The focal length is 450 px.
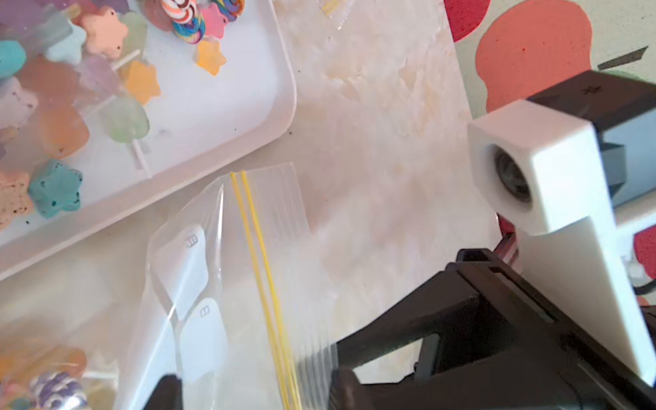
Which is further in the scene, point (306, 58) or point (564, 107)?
point (306, 58)

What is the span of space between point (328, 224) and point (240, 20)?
155 mm

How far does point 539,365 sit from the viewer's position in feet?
0.541

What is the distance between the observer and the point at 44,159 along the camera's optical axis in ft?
0.575

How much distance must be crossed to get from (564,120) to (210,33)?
0.631 feet

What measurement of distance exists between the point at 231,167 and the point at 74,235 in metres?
0.106

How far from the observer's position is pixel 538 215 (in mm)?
144

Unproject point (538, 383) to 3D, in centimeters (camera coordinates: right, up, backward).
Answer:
(6.2, -5.0, -15.9)

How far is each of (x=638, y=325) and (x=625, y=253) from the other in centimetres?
2.2

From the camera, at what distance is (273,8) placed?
0.291 metres

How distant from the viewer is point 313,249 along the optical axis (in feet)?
1.087

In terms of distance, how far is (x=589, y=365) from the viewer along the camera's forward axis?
0.558 ft

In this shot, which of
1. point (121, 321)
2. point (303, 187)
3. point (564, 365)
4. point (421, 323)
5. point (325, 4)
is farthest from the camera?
point (325, 4)

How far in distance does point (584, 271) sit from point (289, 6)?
0.254m

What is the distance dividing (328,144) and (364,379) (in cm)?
17.1

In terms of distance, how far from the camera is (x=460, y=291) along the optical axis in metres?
0.195

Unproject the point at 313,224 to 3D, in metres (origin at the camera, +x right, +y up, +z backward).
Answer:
(-0.014, -0.012, -0.333)

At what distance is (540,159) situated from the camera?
134mm

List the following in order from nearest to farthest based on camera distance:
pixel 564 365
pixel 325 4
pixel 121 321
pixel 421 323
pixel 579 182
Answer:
1. pixel 579 182
2. pixel 564 365
3. pixel 421 323
4. pixel 121 321
5. pixel 325 4

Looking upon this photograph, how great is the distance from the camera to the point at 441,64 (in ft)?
1.757

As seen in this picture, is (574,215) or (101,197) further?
(101,197)

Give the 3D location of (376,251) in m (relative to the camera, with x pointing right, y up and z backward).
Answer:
(0.036, -0.034, -0.399)

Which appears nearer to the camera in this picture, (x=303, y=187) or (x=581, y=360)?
(x=581, y=360)
